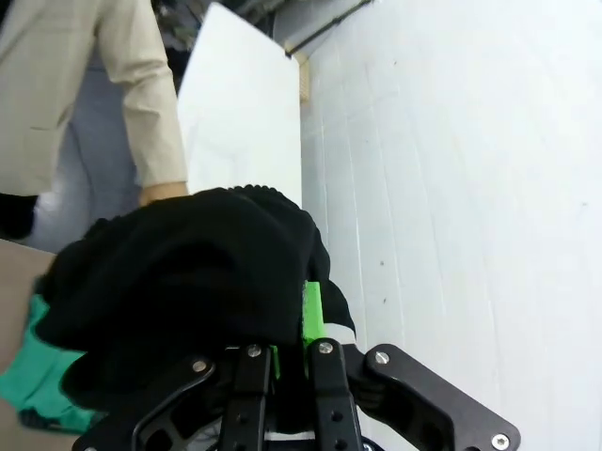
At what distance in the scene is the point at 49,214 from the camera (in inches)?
53.88

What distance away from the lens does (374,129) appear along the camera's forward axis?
1.783 m

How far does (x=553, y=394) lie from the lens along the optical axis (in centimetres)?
82.8

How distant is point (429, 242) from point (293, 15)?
2.753 metres

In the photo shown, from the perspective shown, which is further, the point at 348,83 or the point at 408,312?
the point at 348,83

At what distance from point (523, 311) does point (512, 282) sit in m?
0.117

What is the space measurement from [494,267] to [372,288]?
22.90 inches

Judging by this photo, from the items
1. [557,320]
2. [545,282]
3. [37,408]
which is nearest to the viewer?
[37,408]

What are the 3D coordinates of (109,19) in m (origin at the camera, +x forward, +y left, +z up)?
(0.469, 0.350, 0.388)

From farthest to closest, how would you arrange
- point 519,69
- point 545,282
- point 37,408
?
1. point 519,69
2. point 545,282
3. point 37,408

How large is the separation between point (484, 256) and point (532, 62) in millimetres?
900

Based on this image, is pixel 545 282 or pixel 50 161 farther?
pixel 545 282

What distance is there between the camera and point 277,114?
1.423 m

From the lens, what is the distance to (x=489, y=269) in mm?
1152

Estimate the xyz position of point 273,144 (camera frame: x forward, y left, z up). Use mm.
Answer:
(1347, 114, 351)

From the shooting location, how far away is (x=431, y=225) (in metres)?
1.398

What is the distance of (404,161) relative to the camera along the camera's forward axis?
62.41 inches

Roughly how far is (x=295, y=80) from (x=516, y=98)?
1062 mm

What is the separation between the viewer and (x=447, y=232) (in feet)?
4.366

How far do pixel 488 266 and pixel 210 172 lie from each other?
1050 mm

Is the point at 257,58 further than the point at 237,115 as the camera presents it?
Yes

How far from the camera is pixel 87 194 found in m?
1.559

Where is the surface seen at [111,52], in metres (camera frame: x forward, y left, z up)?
(0.509, 0.355, 0.335)
